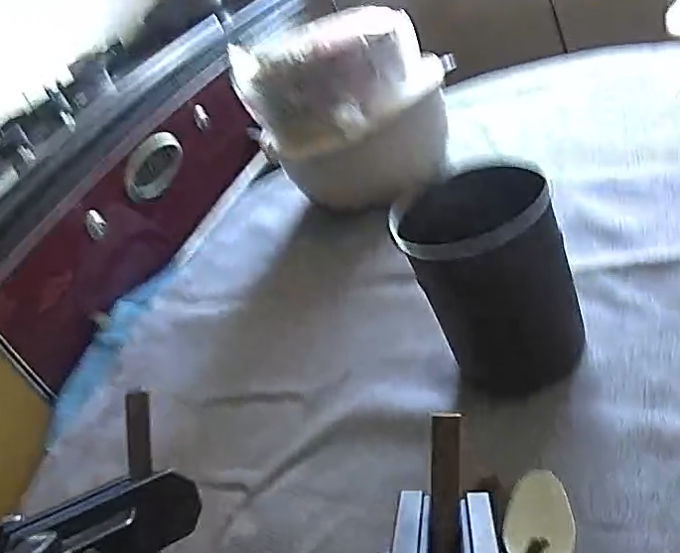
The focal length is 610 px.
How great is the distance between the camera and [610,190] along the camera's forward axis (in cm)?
41.6

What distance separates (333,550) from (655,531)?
0.515ft

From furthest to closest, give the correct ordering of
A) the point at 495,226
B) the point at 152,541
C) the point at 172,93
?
the point at 172,93, the point at 495,226, the point at 152,541

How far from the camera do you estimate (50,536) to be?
0.114 meters

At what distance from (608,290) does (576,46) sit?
91.0 centimetres

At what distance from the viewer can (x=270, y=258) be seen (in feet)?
1.844

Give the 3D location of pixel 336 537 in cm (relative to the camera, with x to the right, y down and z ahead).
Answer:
(-0.5, 13.2, 29.1)

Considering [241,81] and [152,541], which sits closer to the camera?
[152,541]

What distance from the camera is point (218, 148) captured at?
83.4cm

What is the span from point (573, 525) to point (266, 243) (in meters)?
0.423

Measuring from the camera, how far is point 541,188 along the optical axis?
10.88 inches

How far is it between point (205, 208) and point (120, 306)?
226mm

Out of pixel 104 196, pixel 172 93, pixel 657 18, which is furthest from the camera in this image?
pixel 657 18

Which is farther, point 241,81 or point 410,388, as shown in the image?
point 241,81

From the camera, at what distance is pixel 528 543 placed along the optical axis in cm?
22.8

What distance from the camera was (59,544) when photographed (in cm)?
11.5

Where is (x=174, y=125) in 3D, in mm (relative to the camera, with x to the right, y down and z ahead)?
(-220, -199, 764)

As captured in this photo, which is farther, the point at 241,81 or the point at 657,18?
the point at 657,18

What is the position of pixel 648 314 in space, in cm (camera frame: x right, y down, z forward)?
(17.1, 1.9, 30.9)

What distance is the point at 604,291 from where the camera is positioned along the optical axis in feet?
1.115

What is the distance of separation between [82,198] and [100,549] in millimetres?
573

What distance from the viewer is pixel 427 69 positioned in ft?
1.689

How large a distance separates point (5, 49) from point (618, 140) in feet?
4.033
